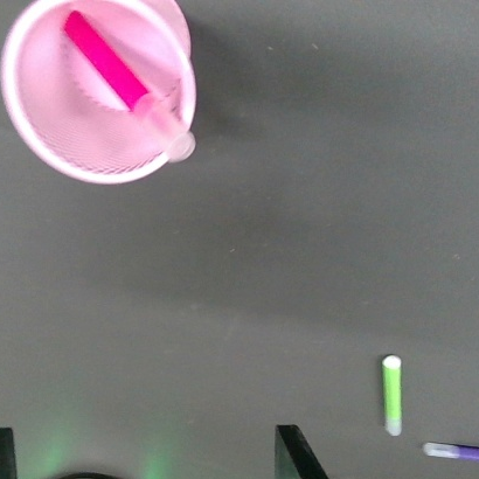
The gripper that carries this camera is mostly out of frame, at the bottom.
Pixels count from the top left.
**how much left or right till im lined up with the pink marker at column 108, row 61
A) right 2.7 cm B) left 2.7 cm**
B

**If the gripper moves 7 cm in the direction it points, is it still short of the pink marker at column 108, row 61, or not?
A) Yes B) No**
A

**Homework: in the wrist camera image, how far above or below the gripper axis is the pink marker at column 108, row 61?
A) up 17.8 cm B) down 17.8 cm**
A

